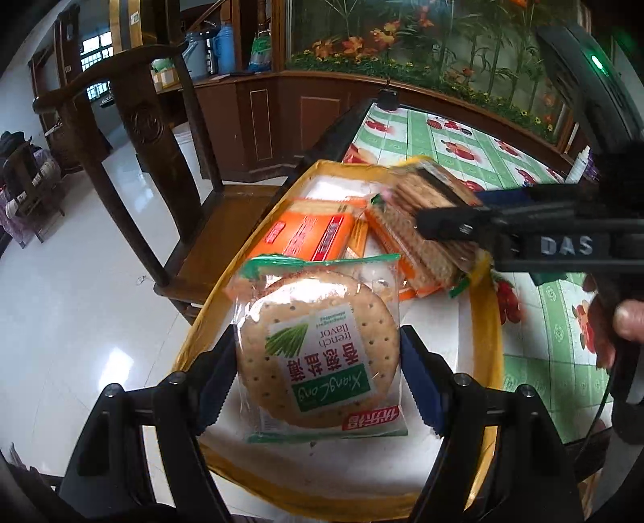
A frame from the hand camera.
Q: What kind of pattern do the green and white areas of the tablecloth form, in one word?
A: Checkered
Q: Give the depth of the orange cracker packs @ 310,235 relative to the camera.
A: The camera is 0.170 meters from the orange cracker packs @ 310,235.
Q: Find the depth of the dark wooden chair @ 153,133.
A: 0.392 meters.
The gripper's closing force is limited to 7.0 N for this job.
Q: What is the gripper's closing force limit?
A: 7.0 N
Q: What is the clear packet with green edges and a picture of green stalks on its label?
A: It is a packet of round biscuits.
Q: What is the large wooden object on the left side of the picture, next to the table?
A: It is a dark wooden chair with a curved back.
